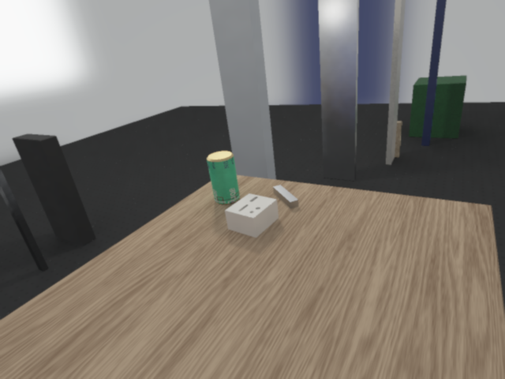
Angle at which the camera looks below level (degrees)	25
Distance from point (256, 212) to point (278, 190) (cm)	16
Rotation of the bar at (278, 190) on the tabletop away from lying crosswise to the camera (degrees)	70
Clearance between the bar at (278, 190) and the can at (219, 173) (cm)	9
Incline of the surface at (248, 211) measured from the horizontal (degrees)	2
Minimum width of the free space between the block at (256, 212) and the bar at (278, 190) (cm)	5
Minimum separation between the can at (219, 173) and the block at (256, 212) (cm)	7
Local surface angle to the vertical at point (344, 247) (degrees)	90
